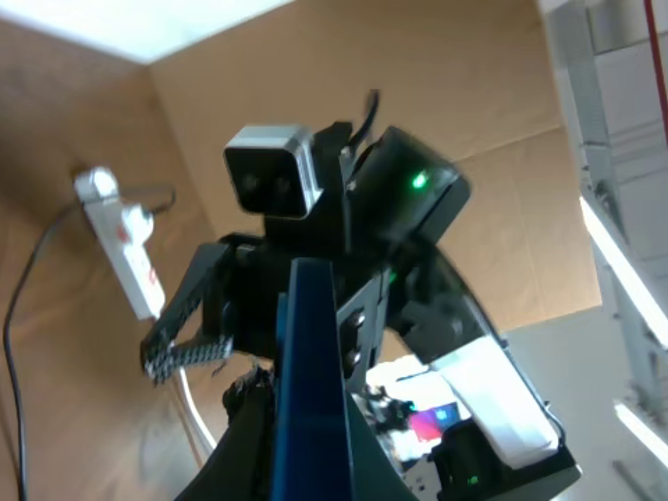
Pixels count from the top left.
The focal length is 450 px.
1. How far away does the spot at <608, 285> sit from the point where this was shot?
Roughly 336.0 centimetres.
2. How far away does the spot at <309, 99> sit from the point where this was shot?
Roughly 91.7 centimetres.
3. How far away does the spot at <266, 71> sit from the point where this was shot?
Roughly 90.7 centimetres.
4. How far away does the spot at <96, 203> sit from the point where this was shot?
Roughly 55.7 centimetres.
